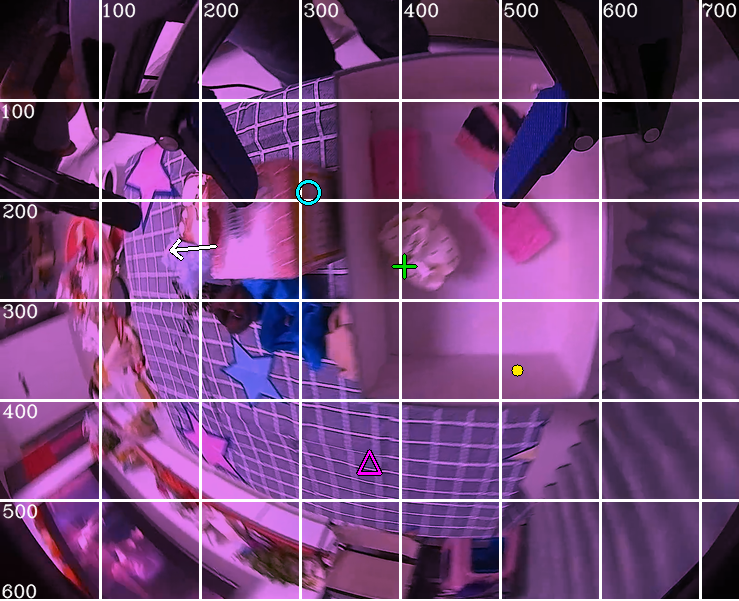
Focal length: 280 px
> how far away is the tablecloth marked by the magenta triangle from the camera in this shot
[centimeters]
approximately 37.1 cm
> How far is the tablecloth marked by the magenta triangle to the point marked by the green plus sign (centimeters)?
approximately 31.2 cm
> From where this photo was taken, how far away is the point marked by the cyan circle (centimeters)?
approximately 17.7 cm
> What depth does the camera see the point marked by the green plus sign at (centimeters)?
approximately 24.4 cm
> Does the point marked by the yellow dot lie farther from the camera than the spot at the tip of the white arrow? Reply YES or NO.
NO
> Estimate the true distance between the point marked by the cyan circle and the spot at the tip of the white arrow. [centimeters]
approximately 28.5 cm
